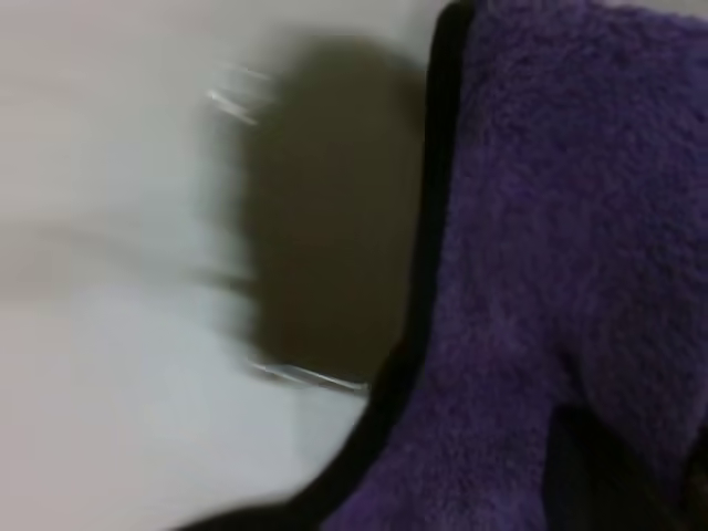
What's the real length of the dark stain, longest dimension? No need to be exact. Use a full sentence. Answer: The longest measurement of the dark stain is around 8 cm.
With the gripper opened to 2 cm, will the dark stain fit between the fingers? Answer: No.
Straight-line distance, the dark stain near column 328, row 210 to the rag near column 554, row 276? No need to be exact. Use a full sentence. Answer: Taking depth into account, the dark stain and the rag are 5 cm apart.
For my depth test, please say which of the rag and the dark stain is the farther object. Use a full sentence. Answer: Looking at the rag and the dark stain, the one further back is the dark stain.
